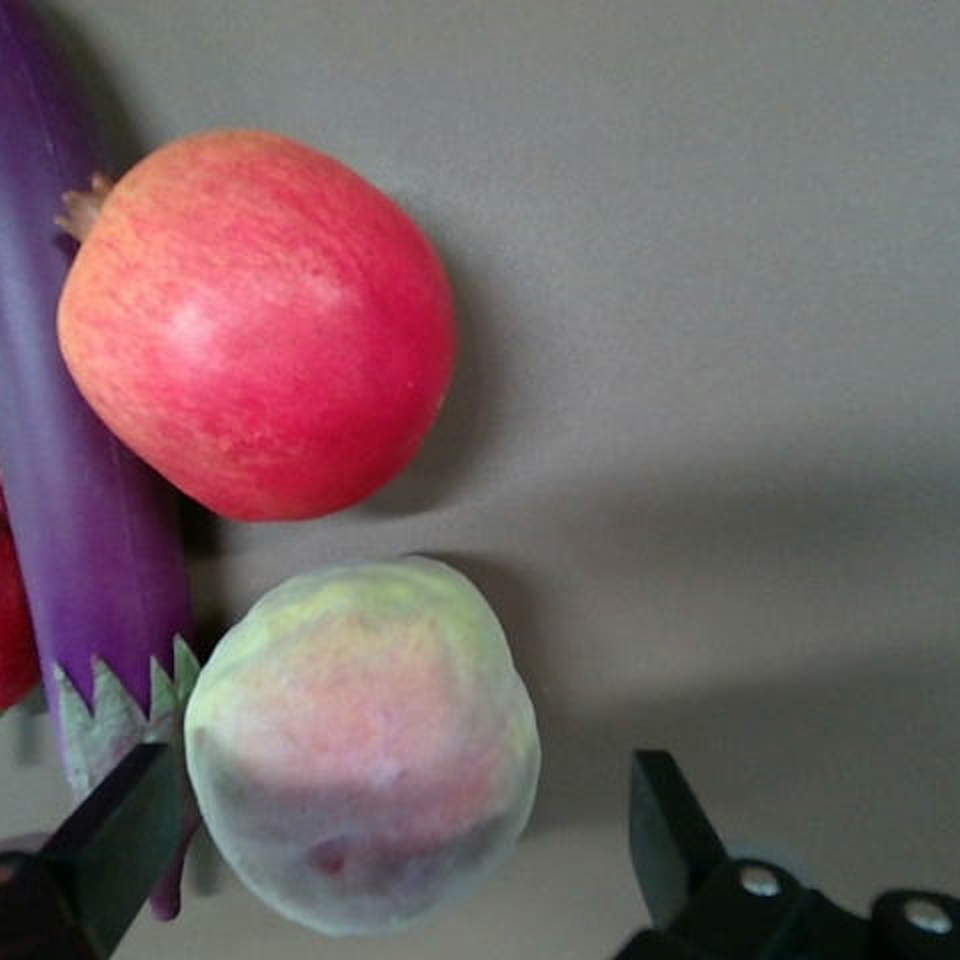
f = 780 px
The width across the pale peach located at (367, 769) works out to 6.8 cm.
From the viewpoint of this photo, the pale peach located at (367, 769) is 14.1 cm away.
